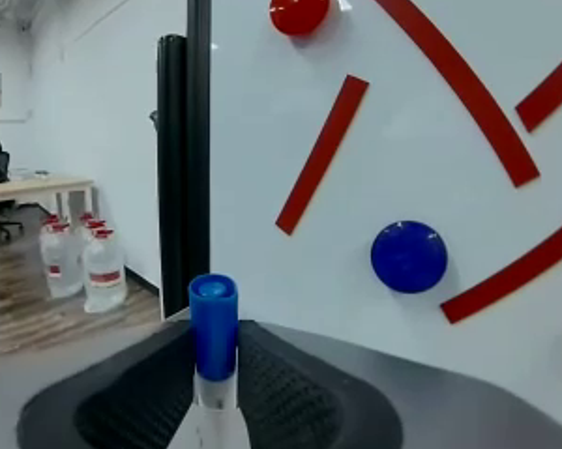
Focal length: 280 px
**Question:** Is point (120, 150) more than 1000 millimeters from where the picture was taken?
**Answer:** Yep

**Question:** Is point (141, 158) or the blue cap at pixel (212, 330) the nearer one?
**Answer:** The blue cap at pixel (212, 330)

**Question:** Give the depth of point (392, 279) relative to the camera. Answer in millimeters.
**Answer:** Around 115 millimeters

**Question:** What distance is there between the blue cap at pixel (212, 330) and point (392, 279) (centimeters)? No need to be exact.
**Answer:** Around 7 centimeters

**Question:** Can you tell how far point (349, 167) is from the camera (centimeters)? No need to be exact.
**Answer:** Around 12 centimeters

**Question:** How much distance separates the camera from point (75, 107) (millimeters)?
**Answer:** Around 2094 millimeters

